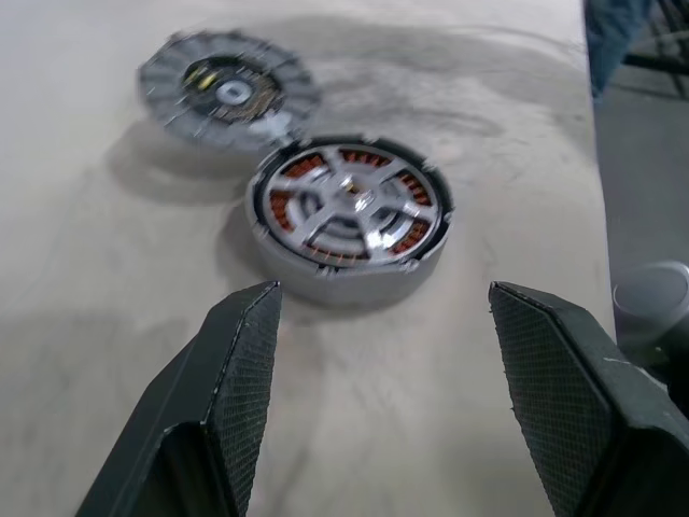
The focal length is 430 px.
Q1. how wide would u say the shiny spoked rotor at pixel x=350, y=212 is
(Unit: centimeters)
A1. 8.4 cm

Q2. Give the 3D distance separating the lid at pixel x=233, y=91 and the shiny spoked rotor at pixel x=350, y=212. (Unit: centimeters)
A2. 9.1 cm

